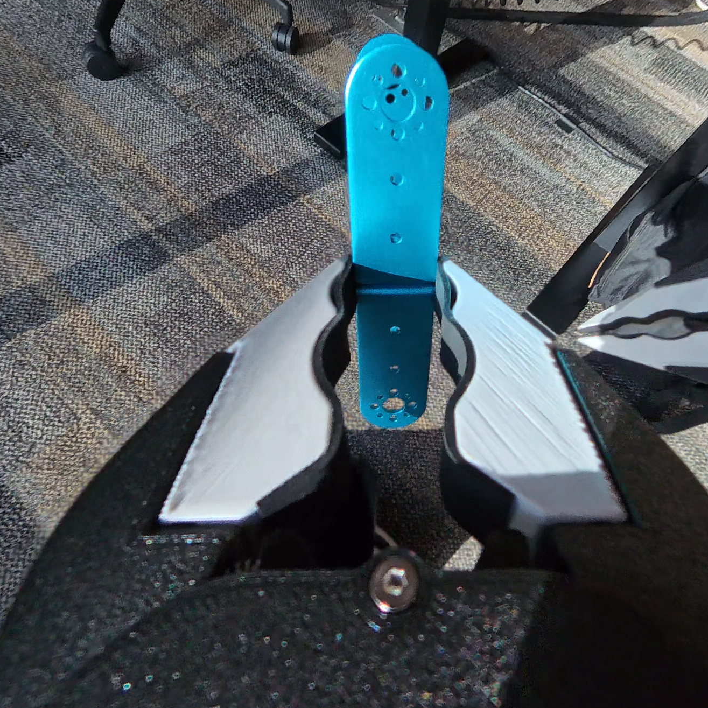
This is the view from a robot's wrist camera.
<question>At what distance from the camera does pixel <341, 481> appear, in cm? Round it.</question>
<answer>About 8 centimeters.</answer>
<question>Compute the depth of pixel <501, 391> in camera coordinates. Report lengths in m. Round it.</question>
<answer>About 0.08 meters.</answer>
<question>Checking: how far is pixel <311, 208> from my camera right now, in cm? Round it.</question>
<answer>About 83 centimeters.</answer>
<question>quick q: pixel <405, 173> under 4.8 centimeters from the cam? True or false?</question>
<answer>False.</answer>
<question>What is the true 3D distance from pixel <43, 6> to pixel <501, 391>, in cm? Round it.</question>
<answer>About 141 centimeters.</answer>
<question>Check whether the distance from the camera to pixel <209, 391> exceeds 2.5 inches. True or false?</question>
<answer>True.</answer>
